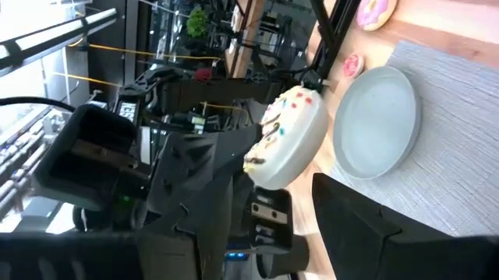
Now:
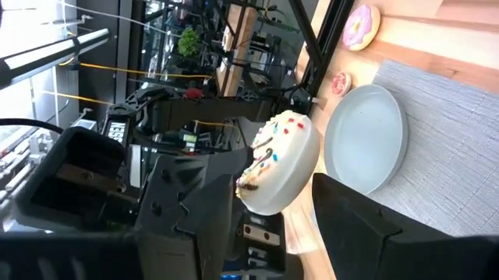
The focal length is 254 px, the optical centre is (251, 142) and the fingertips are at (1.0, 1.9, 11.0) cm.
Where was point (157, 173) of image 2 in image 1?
[167, 152]
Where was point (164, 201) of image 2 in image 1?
[174, 178]
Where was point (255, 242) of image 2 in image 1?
[263, 220]
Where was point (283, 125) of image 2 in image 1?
[291, 100]
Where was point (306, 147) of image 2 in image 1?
[314, 121]
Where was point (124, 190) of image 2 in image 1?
[135, 167]
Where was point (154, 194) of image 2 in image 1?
[165, 171]
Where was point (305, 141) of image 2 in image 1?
[313, 115]
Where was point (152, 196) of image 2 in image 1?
[162, 173]
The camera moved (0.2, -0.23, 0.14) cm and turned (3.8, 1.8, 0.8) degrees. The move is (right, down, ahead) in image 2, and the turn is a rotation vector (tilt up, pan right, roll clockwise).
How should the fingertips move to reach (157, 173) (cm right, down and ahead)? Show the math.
Match in image 1: (167, 152)
Lens distortion: small
Corrected for the turn = (167, 152) rotated by (-3.8, -1.8, -0.8) degrees = (158, 170)
Parallax in y = 170 − 173 = -3 px, too small to triangulate
Estimated depth ≈ 16.5 cm
Right of the camera = (x − centre x) × depth / focal length = (157 − 251) × 16.5 / 254 = -6.1 cm
Down from the camera = (y − centre y) × depth / focal length = (173 − 142) × 16.5 / 254 = 2.0 cm
From the fingertips = (right, down, depth) − fingertips = (-6.1, 2.0, 16.5) − (1.0, 1.9, 11.0) = (-7.1, 0.1, 5.5) cm
Is that point where the fingertips would close? no
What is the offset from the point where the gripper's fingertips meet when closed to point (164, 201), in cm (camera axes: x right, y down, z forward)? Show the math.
Match in image 1: (174, 178)
Lens distortion: small
Corrected for the turn = (174, 178) rotated by (-3.8, -1.8, -0.8) degrees = (165, 197)
Parallax in y = 197 − 201 = -4 px, too small to triangulate
Estimated depth ≈ 15.7 cm
Right of the camera = (x − centre x) × depth / focal length = (164 − 251) × 15.7 / 254 = -5.4 cm
Down from the camera = (y − centre y) × depth / focal length = (201 − 142) × 15.7 / 254 = 3.6 cm
From the fingertips = (right, down, depth) − fingertips = (-5.4, 3.6, 15.7) − (1.0, 1.9, 11.0) = (-6.4, 1.7, 4.7) cm
Is that point where the fingertips would close? no
